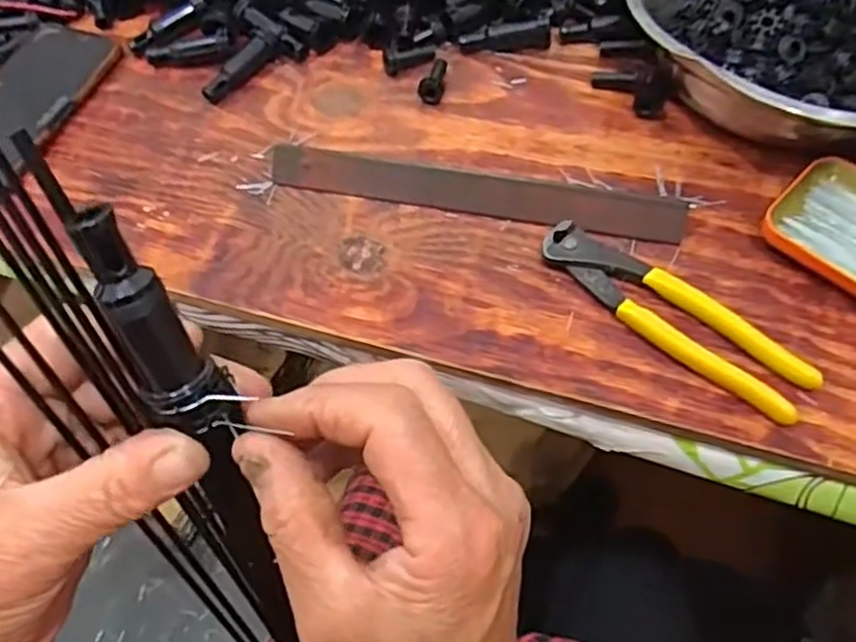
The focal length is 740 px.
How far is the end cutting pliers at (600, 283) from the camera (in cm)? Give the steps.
Edge pixels: (543, 243), (797, 412)
Real size across the view ≈ 17.2 cm
Size in the image = √((797 − 543)² + (412 − 243)²) = 305 px
Distance = focal length × real size / size in the image = 740 × 17.2 / 305 = 41.7 cm
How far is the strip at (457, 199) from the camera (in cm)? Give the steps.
Edge pixels: (271, 165), (685, 222)
Real size across the view ≈ 26.7 cm
Size in the image = √((685 − 271)² + (222 − 165)²) = 418 px
Distance = focal length × real size / size in the image = 740 × 26.7 / 418 = 47.3 cm
